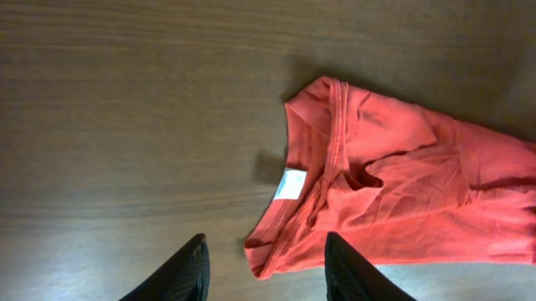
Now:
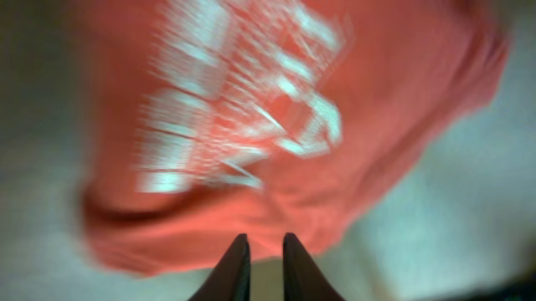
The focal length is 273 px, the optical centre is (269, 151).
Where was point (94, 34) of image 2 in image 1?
[299, 146]
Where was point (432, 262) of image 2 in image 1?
out of view
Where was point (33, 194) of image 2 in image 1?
[213, 229]
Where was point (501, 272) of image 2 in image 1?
out of view
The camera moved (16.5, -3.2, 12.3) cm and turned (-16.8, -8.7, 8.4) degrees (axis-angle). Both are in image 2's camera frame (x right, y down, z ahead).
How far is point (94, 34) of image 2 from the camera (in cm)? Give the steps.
Same point in image 1: (299, 146)
Lens distortion: small
Without the rotation = (299, 146) rotated by (16.8, 8.7, -8.4) degrees = (338, 54)
Shift in x = 338 - 94 = 244 px
Pixels from centre = 338 - 269 = 69 px
Depth = (focal length * move right - pixels from centre * move ahead) / shift = (273 * 16.5 - 69 * 12.3) / 244 = (4504.5 - 848.7) / 244 = 3655.8 / 244 = 15.0 cm
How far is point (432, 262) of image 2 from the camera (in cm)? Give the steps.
Same point in image 1: out of view, so can't triangulate
Estimated depth ~ 31.5 cm
